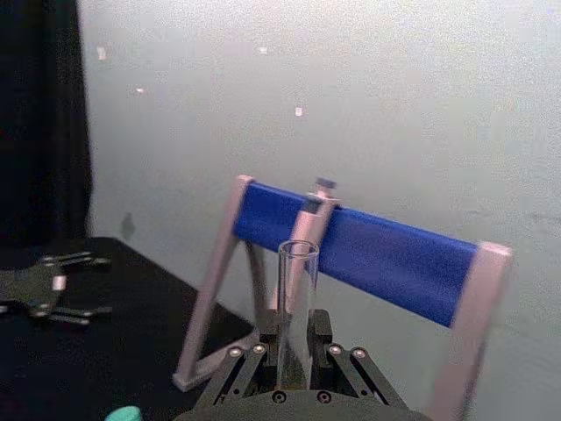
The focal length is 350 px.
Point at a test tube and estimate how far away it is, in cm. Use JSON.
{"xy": [296, 302], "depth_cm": 13.9}
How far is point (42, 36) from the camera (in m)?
0.82
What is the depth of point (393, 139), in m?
0.41
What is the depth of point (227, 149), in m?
0.59
